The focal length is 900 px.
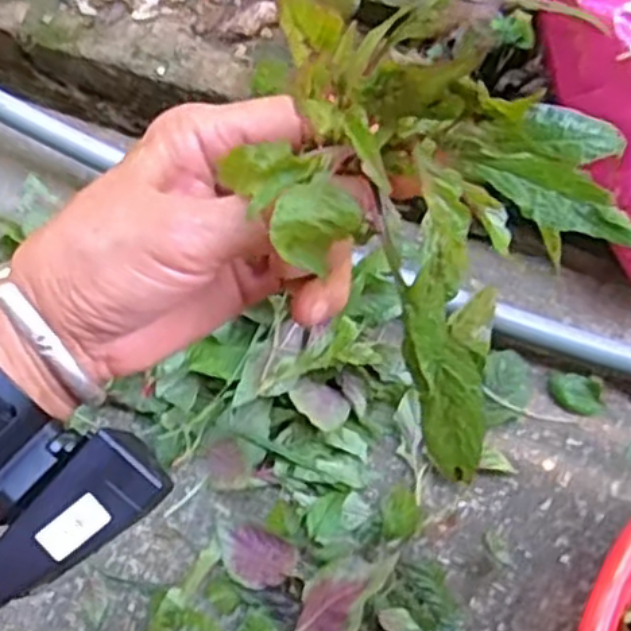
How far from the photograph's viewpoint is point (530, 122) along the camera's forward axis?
0.273 metres

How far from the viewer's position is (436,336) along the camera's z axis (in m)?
0.278

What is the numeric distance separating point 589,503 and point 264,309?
0.285 m

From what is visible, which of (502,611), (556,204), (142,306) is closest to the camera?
(556,204)

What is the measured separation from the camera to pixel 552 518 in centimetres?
68.0

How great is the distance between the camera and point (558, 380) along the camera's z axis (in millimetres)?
716

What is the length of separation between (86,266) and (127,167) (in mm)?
38

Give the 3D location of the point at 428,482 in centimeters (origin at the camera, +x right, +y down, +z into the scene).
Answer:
(8.5, 12.7, 68.6)

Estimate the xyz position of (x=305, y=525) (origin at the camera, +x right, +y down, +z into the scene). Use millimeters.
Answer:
(-8, 157, 666)

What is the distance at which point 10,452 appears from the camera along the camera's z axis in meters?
0.297

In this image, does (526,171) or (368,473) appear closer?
(526,171)

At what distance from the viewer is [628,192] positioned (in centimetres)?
67.2

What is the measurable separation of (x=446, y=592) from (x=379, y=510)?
76mm

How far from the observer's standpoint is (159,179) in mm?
298

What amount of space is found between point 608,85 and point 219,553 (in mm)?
439

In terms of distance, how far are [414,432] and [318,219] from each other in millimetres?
452

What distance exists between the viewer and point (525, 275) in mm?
779

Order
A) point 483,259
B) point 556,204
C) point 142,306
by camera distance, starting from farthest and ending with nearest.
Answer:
point 483,259 > point 142,306 > point 556,204

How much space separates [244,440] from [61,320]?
40.0cm

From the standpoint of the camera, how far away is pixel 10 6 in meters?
0.815

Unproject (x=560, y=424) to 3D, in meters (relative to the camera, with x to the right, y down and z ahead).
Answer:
(0.190, 0.085, 0.712)

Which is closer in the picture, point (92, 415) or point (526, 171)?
point (526, 171)
